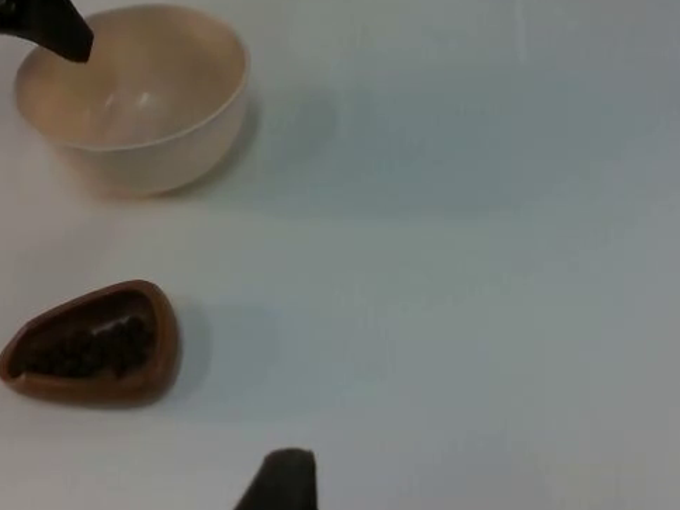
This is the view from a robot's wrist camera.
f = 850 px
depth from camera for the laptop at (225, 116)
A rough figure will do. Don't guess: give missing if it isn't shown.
missing

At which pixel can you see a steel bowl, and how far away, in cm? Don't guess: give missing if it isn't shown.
missing

Say how far point (181, 288) is from point (394, 344). A rough figure will do.
About 13 cm apart.

Give the pixel coordinates of a bowl. Don't guess: give missing if it isn't shown.
(135, 104)

